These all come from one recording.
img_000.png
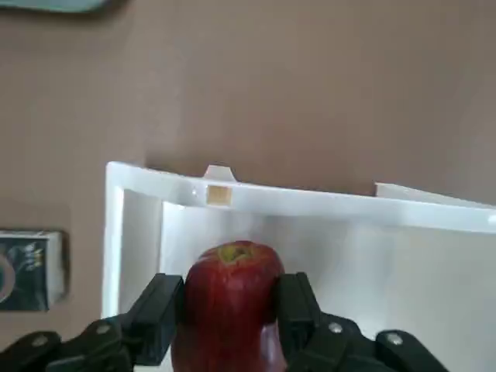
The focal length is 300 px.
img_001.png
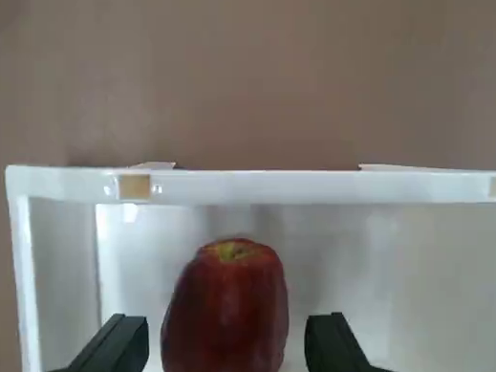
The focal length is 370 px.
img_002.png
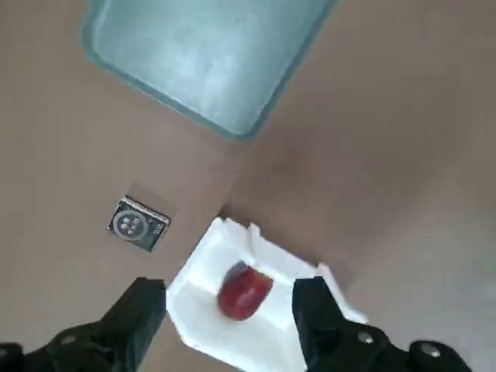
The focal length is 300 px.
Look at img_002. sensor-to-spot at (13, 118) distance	39.7 cm
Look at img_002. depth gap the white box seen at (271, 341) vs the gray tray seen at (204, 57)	8.8 cm
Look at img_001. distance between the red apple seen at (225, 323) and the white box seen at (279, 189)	8.1 cm
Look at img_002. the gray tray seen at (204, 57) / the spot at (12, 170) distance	31.3 cm
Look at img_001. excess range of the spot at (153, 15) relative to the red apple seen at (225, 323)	4.8 cm
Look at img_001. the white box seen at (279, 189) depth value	12.5 cm
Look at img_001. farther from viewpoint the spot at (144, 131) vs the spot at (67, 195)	The spot at (144, 131)
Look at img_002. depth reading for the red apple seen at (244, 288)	42.2 cm
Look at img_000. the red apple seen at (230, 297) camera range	12.2 cm
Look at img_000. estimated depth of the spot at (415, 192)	20.2 cm
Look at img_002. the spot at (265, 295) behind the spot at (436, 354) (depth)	35.2 cm
